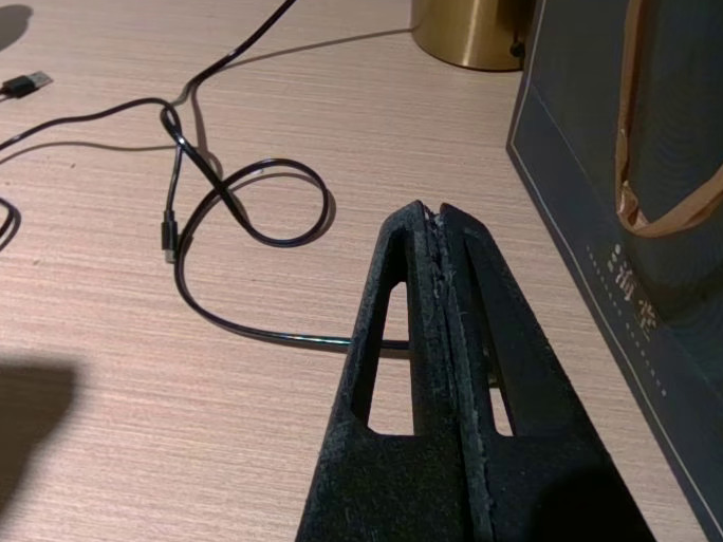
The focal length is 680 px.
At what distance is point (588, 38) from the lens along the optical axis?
0.31 m

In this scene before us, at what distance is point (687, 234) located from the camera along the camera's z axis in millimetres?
257

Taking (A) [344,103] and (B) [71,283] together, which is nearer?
(B) [71,283]

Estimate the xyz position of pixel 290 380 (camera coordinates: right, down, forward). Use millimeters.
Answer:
(-34, 53, 321)

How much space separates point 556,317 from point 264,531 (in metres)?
0.18

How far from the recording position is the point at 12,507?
0.911ft

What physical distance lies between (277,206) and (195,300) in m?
0.08

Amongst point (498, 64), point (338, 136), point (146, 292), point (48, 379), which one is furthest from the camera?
point (498, 64)

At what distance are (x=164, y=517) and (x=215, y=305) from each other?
111 millimetres

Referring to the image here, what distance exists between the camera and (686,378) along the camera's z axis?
0.909ft

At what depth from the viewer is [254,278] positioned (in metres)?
0.36

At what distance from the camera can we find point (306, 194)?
0.41 metres

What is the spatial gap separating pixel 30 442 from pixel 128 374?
1.97 inches

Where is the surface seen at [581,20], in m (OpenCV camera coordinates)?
(0.105, -0.120, 0.311)

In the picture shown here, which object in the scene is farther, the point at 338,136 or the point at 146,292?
the point at 338,136

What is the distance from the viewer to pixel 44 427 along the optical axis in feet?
0.99

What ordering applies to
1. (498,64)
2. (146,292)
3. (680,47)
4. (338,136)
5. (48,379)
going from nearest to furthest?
(680,47) < (48,379) < (146,292) < (338,136) < (498,64)

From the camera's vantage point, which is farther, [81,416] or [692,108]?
[81,416]

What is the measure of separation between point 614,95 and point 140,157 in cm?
29.0

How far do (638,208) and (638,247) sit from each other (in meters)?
0.04

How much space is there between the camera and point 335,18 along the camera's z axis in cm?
55.6

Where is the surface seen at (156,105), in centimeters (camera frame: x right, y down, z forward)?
(-14.4, -11.7, 46.8)

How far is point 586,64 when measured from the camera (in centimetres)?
31.6
